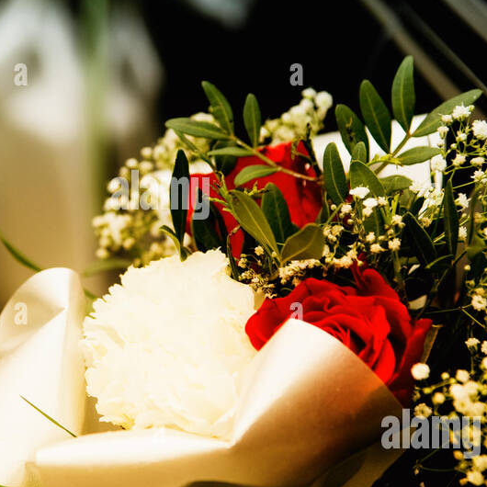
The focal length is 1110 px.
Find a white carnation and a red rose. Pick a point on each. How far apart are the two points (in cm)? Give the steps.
White carnation: pixel (170, 345), depth ≈ 43.8 cm
Red rose: pixel (354, 323), depth ≈ 41.4 cm
Gap in the image plane ≈ 6.9 cm
Depth gap = 43.8 - 41.4 = 2.4 cm
Straight-line distance = √(gap in the image plane² + depth gap²) = √(6.9² + 2.4²) = 7.3 cm
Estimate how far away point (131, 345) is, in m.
0.45
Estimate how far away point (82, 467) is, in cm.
40.3
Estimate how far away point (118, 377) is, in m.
0.45
